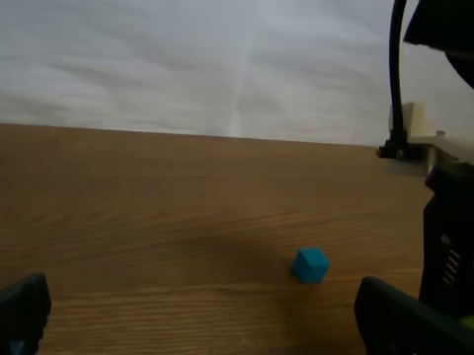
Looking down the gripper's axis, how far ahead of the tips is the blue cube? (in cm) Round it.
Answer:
20
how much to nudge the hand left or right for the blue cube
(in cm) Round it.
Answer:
11 right
